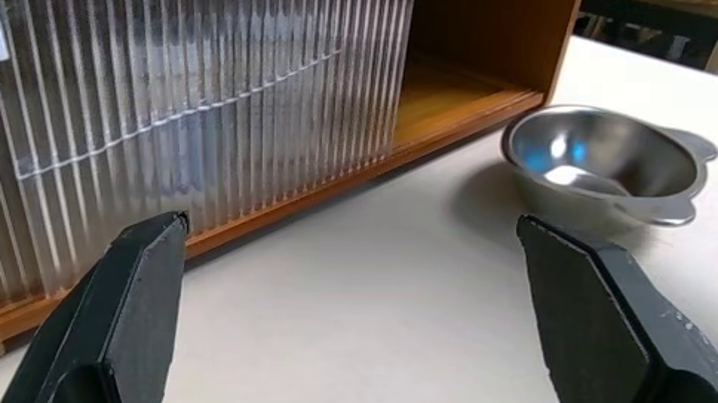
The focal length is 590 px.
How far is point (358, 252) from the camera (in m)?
0.322
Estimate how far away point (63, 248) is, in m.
0.253
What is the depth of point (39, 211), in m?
0.239
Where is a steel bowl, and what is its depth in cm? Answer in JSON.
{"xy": [600, 171], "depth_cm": 40.9}
